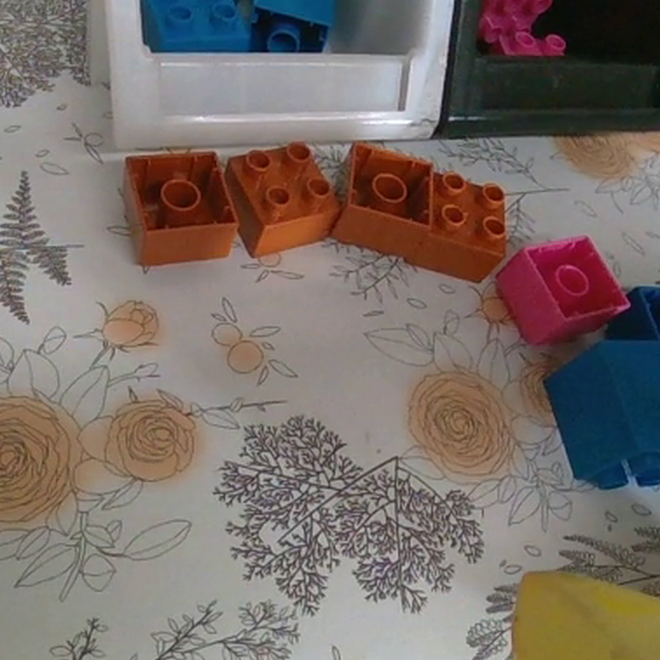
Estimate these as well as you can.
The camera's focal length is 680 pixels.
<question>The magenta brick at (557, 288) would fall on which page of a book spread, right or left, if the image is printed as-is?</question>
<answer>right</answer>
<question>In the camera's view, which direction should the gripper travel to get farther from the magenta brick at (557, 288), right or left?</question>
<answer>left</answer>
